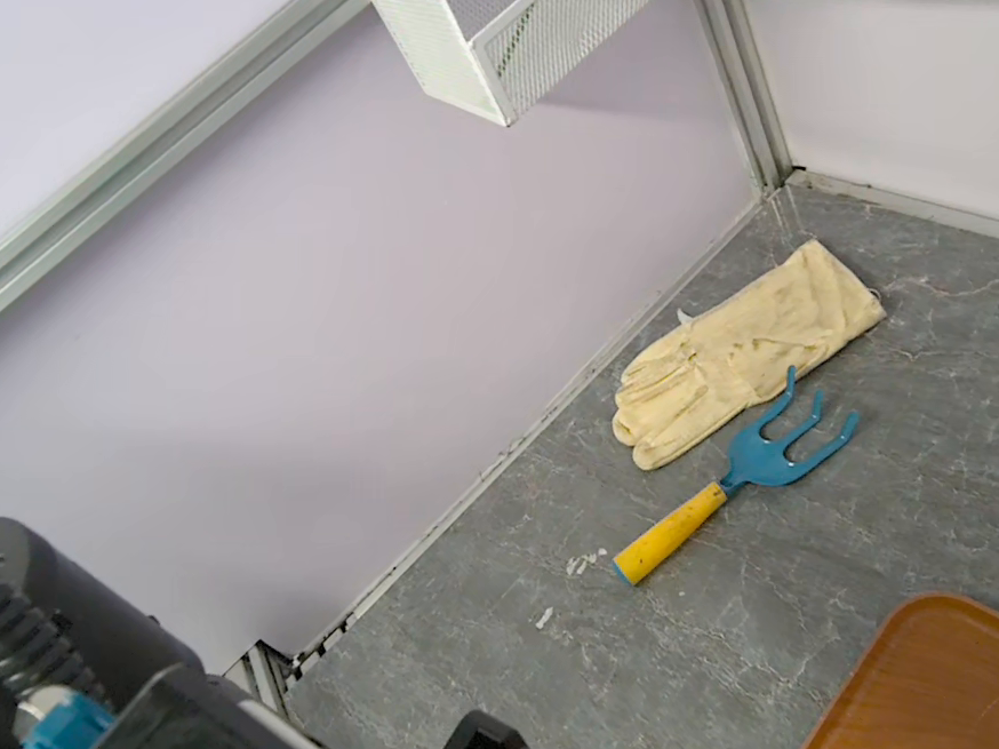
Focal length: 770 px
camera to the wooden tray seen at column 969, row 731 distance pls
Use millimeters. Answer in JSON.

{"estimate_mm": 435}

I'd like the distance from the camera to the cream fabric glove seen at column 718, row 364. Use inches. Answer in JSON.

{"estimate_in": 27.1}

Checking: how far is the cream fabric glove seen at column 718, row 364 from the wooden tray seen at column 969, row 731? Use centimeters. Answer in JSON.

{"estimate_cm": 34.7}

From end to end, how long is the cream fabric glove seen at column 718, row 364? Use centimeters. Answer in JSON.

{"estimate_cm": 24.4}

